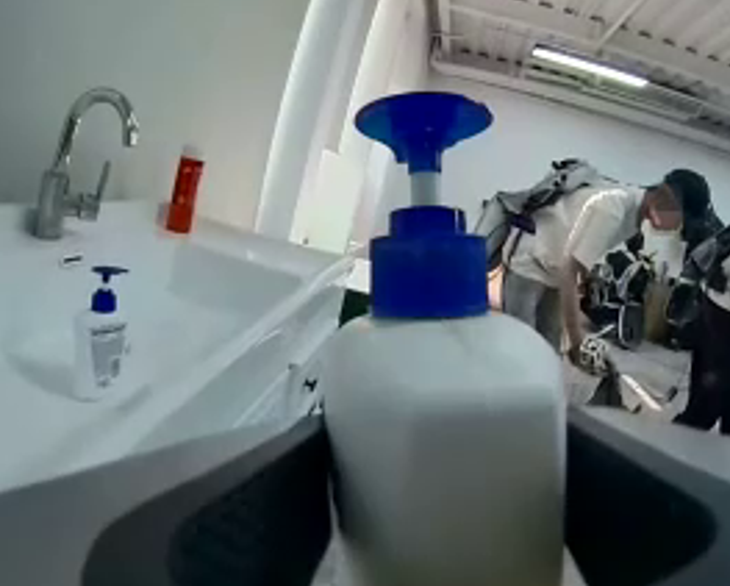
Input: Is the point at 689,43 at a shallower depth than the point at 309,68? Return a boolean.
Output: False
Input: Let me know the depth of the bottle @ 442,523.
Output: Approx. 0.10 m.
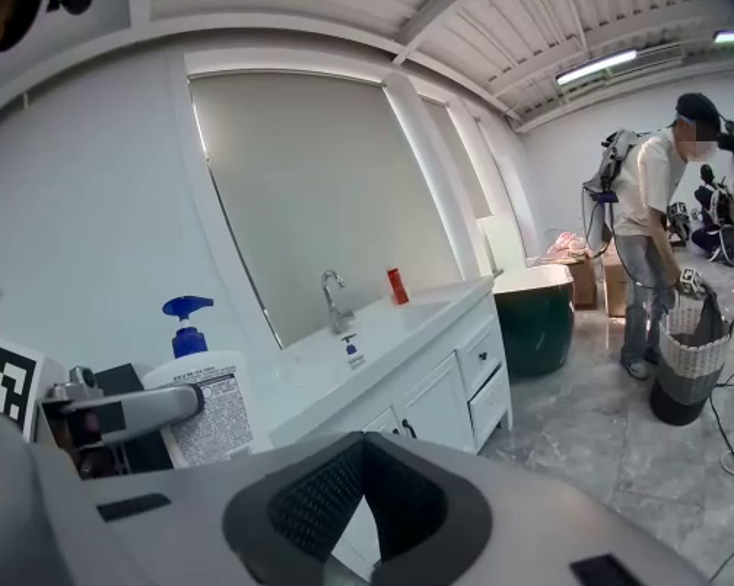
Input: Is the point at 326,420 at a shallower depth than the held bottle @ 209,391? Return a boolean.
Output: False
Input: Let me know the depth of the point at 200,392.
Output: Approx. 0.13 m.
